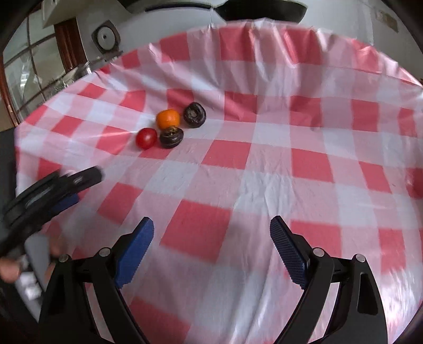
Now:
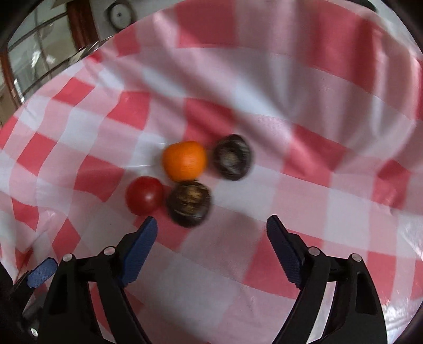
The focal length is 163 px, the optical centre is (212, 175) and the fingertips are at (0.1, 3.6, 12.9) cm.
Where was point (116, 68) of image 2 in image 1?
[122, 77]
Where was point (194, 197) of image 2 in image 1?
[174, 129]
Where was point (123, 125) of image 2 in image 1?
[129, 109]
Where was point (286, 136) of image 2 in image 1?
[221, 98]
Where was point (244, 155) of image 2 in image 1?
[201, 111]
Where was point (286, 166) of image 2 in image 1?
[225, 115]
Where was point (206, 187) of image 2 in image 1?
[180, 129]
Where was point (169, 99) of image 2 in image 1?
[158, 91]
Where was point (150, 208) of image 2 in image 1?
[149, 142]
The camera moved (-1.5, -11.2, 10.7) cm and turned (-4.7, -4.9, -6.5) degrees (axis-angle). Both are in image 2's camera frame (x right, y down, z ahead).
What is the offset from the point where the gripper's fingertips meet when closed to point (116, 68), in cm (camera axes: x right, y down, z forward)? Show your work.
Same point in image 1: (122, 77)
Lens distortion: too large to triangulate
Estimated depth ≈ 16.2 cm
Right of the camera ≈ -13.4 cm
Down from the camera ≈ -15.0 cm
Offset = (right, down, depth) - fingertips = (-13.4, -15.0, 16.2) - (0.1, 3.6, 12.9) = (-13.5, -18.6, 3.3) cm
Between the fingers? no
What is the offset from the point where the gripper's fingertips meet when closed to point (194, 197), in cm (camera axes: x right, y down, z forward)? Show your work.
Same point in image 1: (174, 129)
Lens distortion: small
Without the rotation = (174, 129) rotated by (4.7, 4.9, 6.5) degrees = (194, 112)
Parallax in y = 112 - 197 = -85 px
Pixels from centre = 112 - 175 = -63 px
Depth = (focal length · move down - pixels from centre · move ahead) / parallax = (163 · (-11.2) - (-63) · 10.7) / (-85) = (-1825.6 - (-674.1)) / (-85) = -1151.5 / (-85) = 13.5 cm
Right of the camera = (x - centre x) · depth / focal length = (194 - 212) · 13.5 / 163 = -1.5 cm
Down from the camera = (y - centre y) · depth / focal length = (197 - 175) · 13.5 / 163 = 1.8 cm
Offset = (right, down, depth) - fingertips = (-1.5, 1.8, 13.5) - (0.1, 3.6, 12.9) = (-1.6, -1.8, 0.6) cm
Between the fingers? maybe
